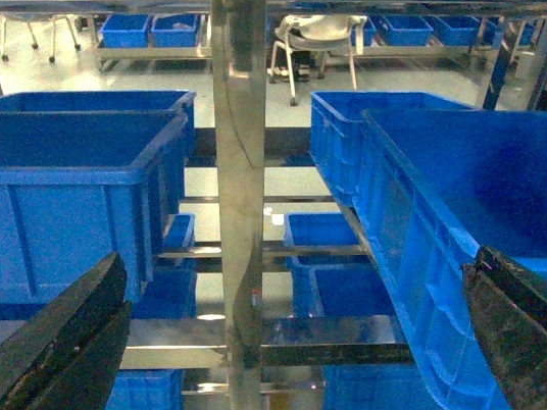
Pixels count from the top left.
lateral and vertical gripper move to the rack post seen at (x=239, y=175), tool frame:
left 2.7cm; down 9.8cm
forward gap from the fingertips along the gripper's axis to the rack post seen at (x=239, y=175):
20.8cm
